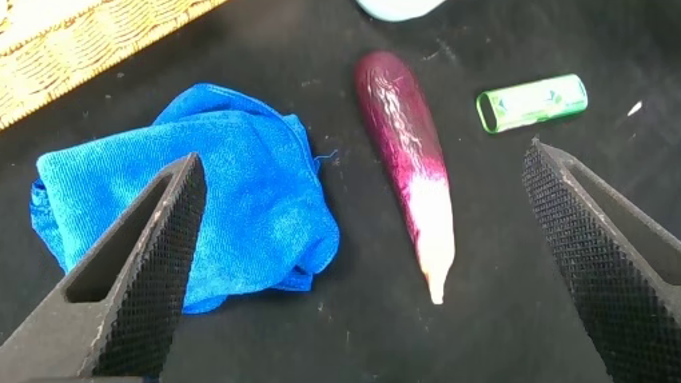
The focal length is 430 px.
How far into the scene is pixel 144,338, counting from the camera? In cm, please. Digits only.
8.4
What distance separates pixel 151,234 from the camera? In cm, please. Digits only.
9.1
Between pixel 493,39 and pixel 632,158, how far is it? In cm, please. Digits only.
14.7
Which is nearer in depth, pixel 335,324 or pixel 493,39?
pixel 335,324
am i right that pixel 632,158 is further from camera than pixel 127,110
(yes/no)
yes
